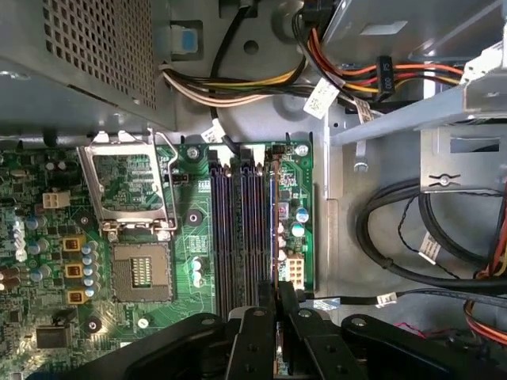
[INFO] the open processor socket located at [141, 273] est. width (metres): 0.039
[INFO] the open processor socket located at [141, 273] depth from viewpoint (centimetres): 21.5
